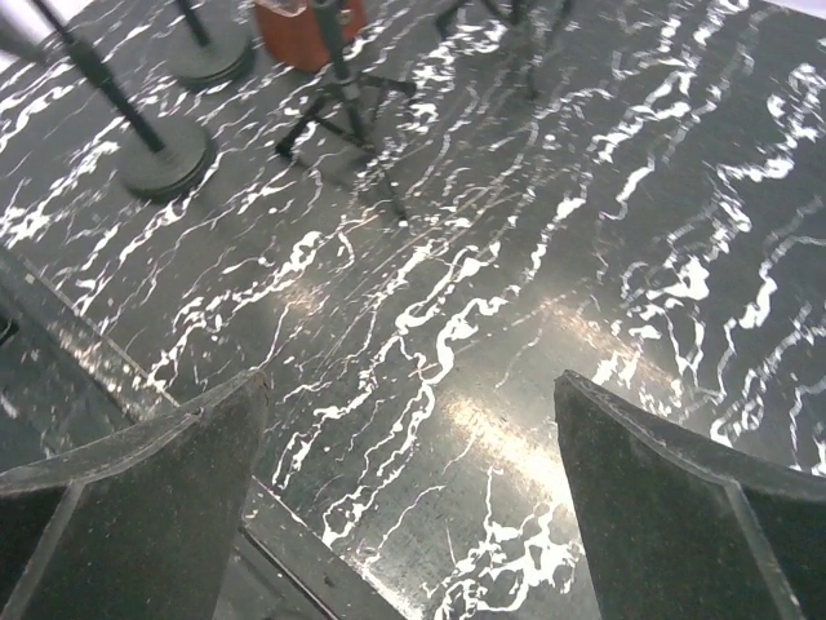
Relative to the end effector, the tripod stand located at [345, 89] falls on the left.
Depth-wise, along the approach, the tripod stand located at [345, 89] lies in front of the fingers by 0.350m.
